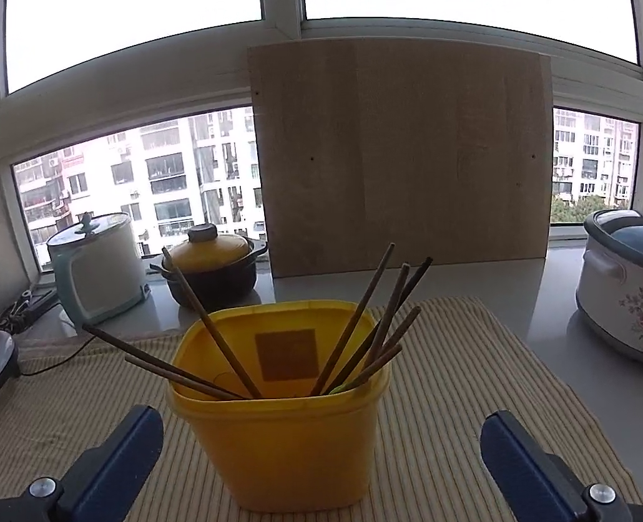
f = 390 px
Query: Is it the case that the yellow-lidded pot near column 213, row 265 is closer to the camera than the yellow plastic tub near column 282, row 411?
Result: No.
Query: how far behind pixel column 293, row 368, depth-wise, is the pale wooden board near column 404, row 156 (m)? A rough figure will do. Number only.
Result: 0.31
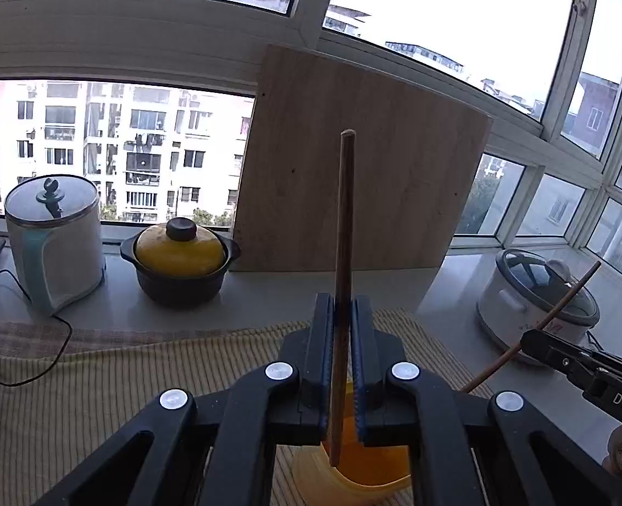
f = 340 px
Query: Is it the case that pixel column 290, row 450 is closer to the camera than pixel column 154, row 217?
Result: Yes.
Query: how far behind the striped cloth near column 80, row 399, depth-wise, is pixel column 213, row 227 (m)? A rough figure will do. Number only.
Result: 0.39
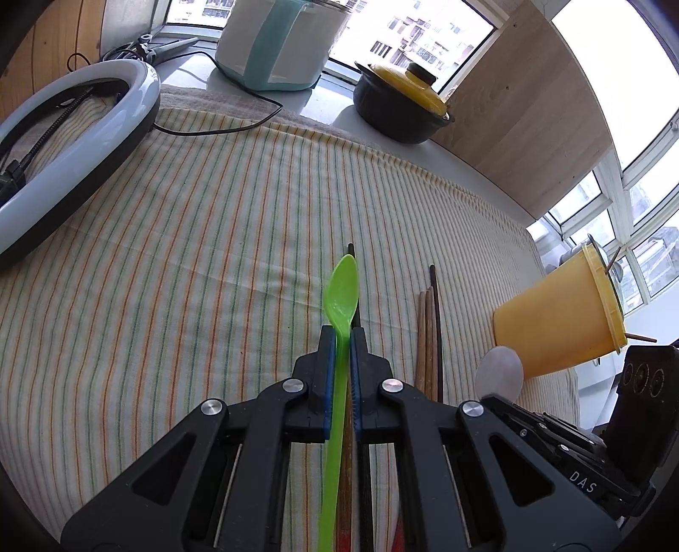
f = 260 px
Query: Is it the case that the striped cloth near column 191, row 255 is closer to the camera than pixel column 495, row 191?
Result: Yes.
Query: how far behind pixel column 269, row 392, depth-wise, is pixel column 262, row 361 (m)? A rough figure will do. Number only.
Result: 0.06
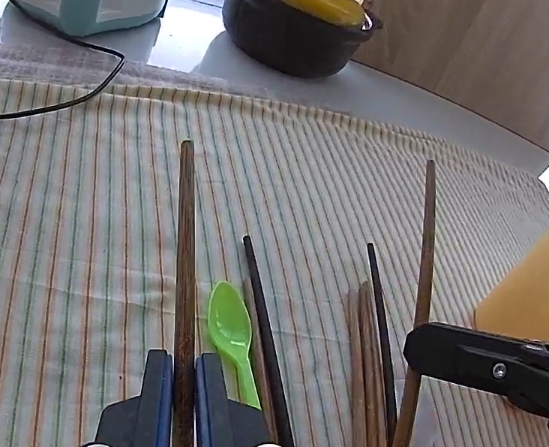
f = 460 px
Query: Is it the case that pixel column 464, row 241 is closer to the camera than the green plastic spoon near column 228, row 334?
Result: No.
